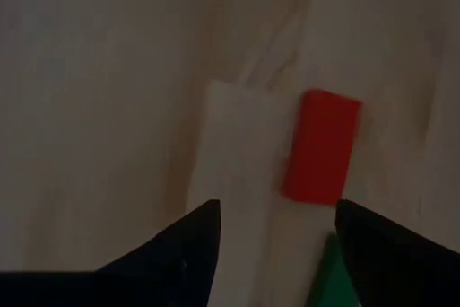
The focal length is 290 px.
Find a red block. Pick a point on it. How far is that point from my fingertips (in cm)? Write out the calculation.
Where the fingertips would meet: pixel (280, 215), depth ≈ 11.0 cm
Red block: pixel (326, 126), depth ≈ 15.3 cm
Forward = object depth - fingertip depth = 15.3 - 11.0 = 4.3 cm
Right of the fingertips ≈ 2.8 cm
Down from the fingertips ≈ -3.9 cm
Straight-line distance = sqrt(forward^2 + right^2 + down^2) = sqrt(4.3^2 + 2.8^2 + (-3.9)^2) = 6.4 cm
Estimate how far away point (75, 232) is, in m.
0.148
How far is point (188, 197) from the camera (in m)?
0.157
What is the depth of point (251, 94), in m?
0.160
